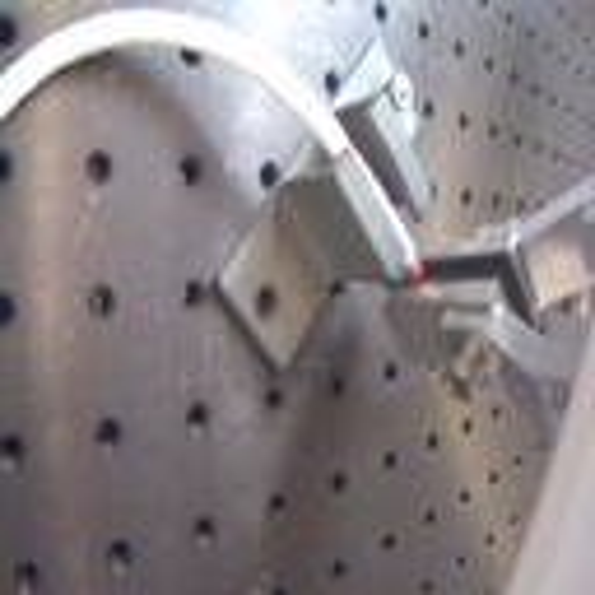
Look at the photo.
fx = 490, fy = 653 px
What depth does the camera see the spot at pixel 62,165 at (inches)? 4.0 in.
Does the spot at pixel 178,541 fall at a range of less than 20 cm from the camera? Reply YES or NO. YES.
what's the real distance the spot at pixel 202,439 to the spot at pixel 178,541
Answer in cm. 2.2 cm.
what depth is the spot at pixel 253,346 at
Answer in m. 0.135 m.
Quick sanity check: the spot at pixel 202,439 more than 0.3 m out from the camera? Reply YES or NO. NO.
